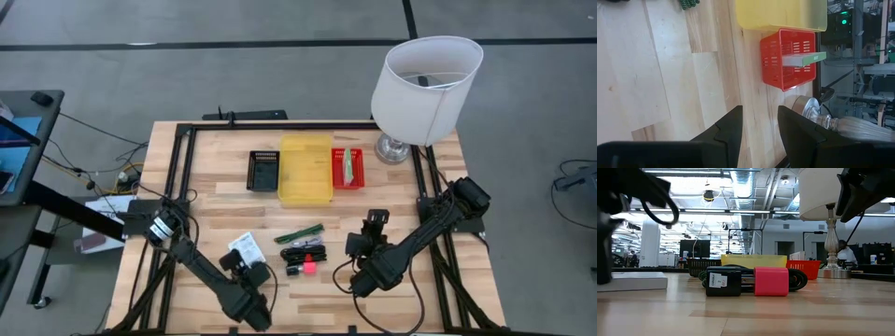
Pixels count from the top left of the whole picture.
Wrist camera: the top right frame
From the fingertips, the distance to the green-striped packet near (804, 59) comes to 19.0 cm.
